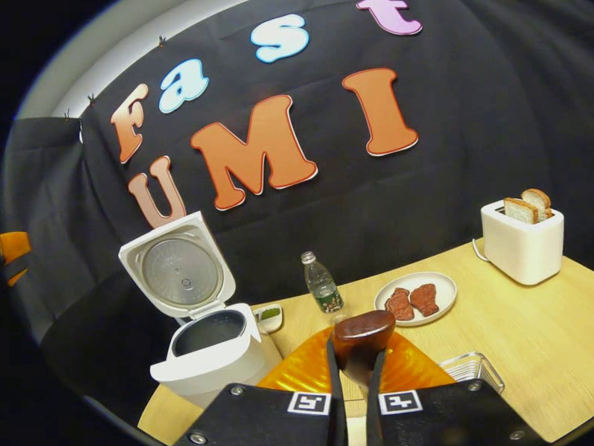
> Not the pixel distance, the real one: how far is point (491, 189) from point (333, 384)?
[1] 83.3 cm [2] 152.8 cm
[1] 83.3 cm
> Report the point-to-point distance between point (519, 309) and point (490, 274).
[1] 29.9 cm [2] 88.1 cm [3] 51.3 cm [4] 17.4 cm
[4] 17.4 cm
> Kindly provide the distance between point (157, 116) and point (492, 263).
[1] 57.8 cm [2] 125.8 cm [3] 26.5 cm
[2] 125.8 cm
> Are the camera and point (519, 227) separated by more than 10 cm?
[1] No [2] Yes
[2] Yes
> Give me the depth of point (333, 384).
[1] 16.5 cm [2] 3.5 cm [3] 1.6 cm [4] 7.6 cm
[4] 7.6 cm
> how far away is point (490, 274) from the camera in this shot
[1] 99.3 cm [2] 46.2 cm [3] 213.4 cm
[2] 46.2 cm
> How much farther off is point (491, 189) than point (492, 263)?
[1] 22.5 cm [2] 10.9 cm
[2] 10.9 cm
